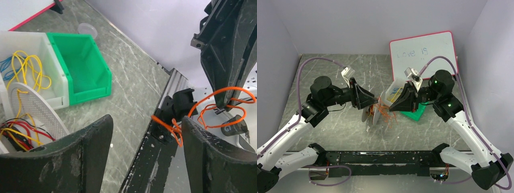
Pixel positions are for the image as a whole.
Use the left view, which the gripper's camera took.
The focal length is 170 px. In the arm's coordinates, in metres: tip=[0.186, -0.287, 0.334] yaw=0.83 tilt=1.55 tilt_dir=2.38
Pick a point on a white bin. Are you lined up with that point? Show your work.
White bin: pixel (57, 77)
Spot straight below the gripper: (61, 181)
Error right in the picture ~ -0.087 m
Error up in the picture ~ 0.202 m
Picture right, in the arm's axes = (cos(yaw), sin(yaw)) = (cos(0.83), sin(0.83)) = (0.675, 0.738)
Picture up, in the arm's axes = (-sin(yaw), cos(yaw)) = (-0.738, 0.675)
Move = error right * picture right + error up * picture up = -0.087 * (0.675, 0.738) + 0.202 * (-0.738, 0.675) = (-0.208, 0.072) m
New position = tip + move = (0.186, -0.287) + (-0.208, 0.072) = (-0.022, -0.215) m
Distance to move = sqrt((-0.208)**2 + 0.072**2) = 0.220 m
Lined up (within 0.02 m)? 0.220 >= 0.02, so no
